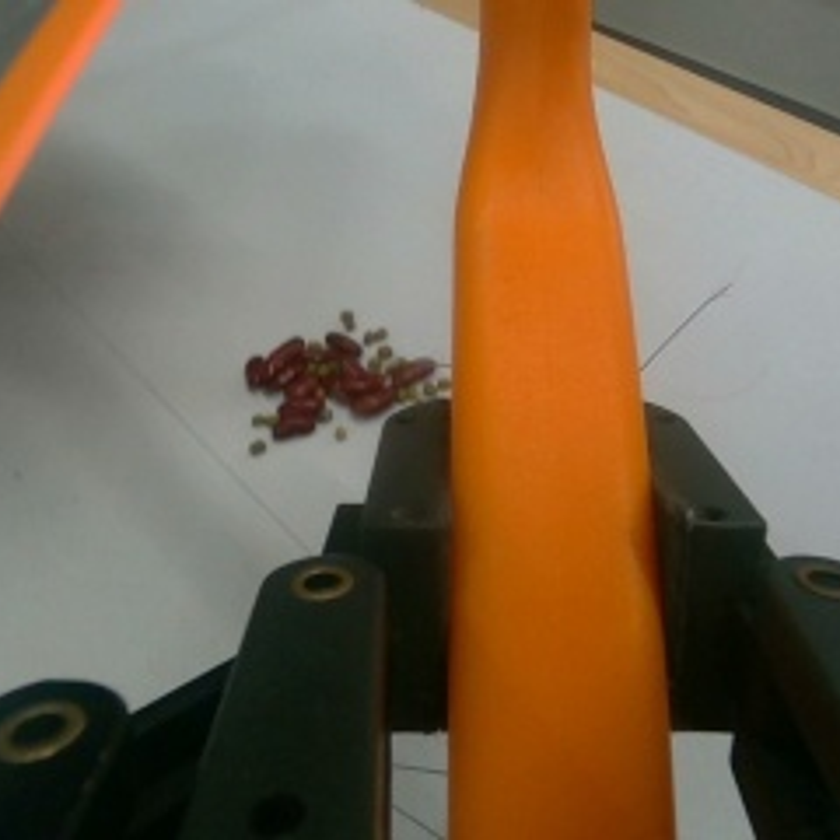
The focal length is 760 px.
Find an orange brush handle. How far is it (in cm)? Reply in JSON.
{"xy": [558, 712], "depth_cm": 7.4}
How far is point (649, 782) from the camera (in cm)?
7.2
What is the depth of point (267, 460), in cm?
25.1
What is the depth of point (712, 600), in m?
0.076
